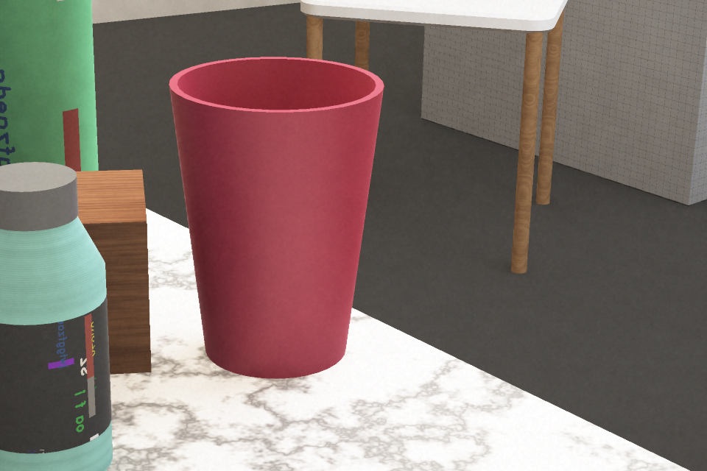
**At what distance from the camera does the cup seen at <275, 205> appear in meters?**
The depth is 0.53 metres.

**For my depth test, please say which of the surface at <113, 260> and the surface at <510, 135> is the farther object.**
The surface at <510, 135> is further.

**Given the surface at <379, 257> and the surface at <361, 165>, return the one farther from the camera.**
Probably the surface at <379, 257>.

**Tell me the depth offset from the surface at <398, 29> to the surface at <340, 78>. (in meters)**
Around -3.81 metres, I think.

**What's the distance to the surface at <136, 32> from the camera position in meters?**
Approximately 4.28 metres.

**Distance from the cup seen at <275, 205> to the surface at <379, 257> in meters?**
Roughly 2.12 metres in a straight line.

